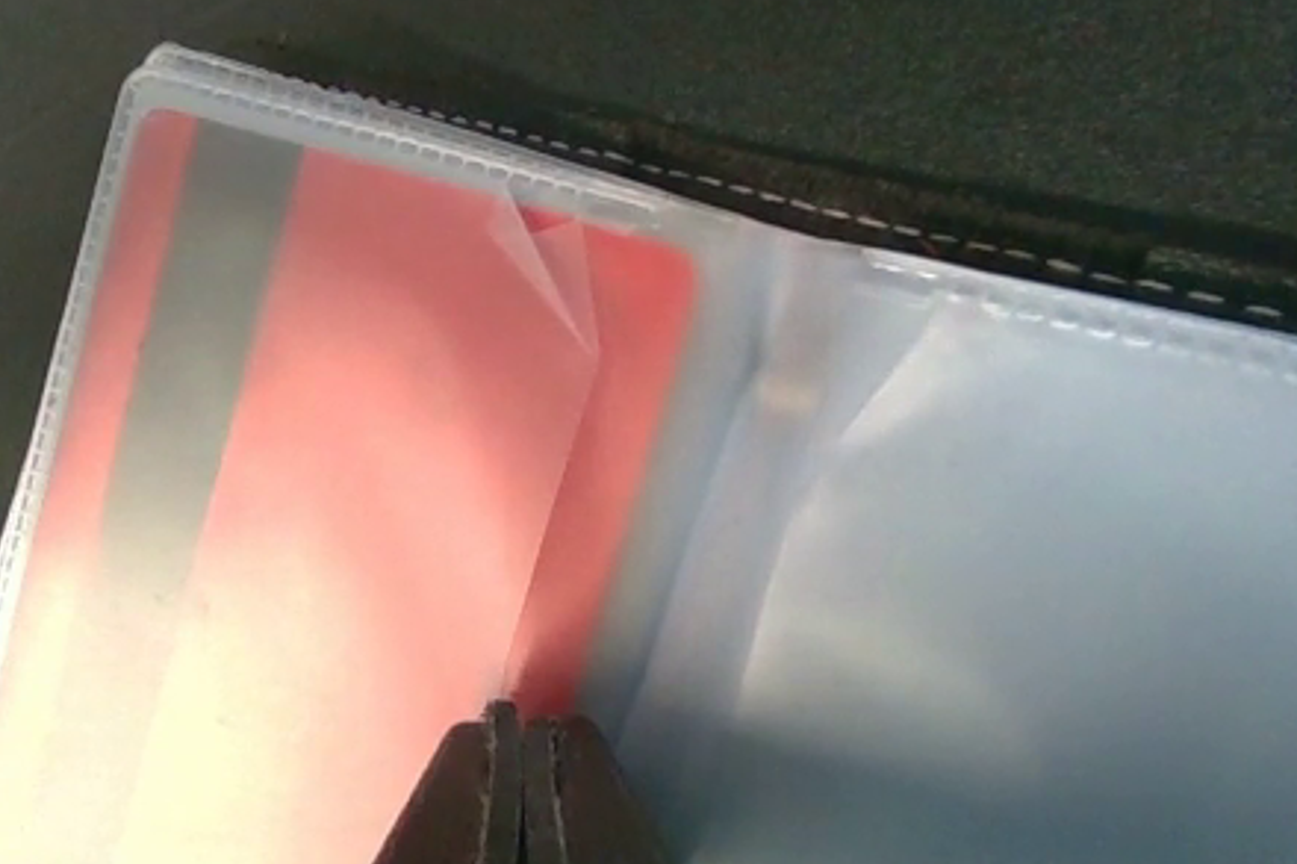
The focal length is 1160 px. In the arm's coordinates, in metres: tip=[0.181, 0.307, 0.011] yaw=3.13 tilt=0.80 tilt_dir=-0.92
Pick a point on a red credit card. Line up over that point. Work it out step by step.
Red credit card: pixel (369, 393)
Where the gripper would land: (567, 770)
Gap right in the image ≈ -0.009 m
Gap up in the image ≈ 0.032 m
Image right, in the arm's axes = (cos(yaw), sin(yaw)) = (cos(3.13), sin(3.13)) = (-1.000, 0.012)
Image up, in the arm's axes = (-sin(yaw), cos(yaw)) = (-0.012, -1.000)
Move = gap right × image right + gap up × image up = -0.009 × (-1.000, 0.012) + 0.032 × (-0.012, -1.000) = (0.009, -0.032) m
New position = tip + move = (0.181, 0.307) + (0.009, -0.032) = (0.190, 0.275) m
Distance to move = √(0.009² + (-0.032)²) = 0.033 m
Lined up before moving (within 0.02 m)? 0.033 ≥ 0.02, so no
